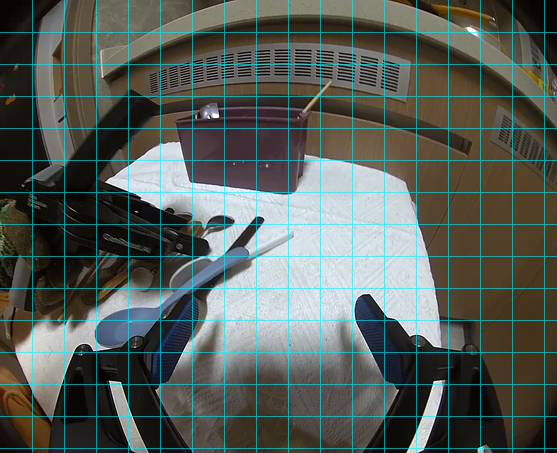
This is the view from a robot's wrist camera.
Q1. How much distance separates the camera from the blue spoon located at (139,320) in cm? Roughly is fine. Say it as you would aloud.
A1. fourteen centimetres

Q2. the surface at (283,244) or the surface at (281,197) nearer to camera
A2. the surface at (283,244)

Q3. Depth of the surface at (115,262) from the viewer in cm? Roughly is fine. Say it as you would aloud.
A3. nineteen centimetres

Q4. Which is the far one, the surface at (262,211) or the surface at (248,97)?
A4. the surface at (248,97)

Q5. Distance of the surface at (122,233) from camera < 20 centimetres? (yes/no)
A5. yes

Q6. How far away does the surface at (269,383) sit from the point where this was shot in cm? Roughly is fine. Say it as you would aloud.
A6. twelve centimetres

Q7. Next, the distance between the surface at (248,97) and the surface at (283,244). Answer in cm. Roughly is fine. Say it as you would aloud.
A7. thirty-two centimetres

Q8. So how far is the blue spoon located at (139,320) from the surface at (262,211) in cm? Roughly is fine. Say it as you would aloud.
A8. eighteen centimetres

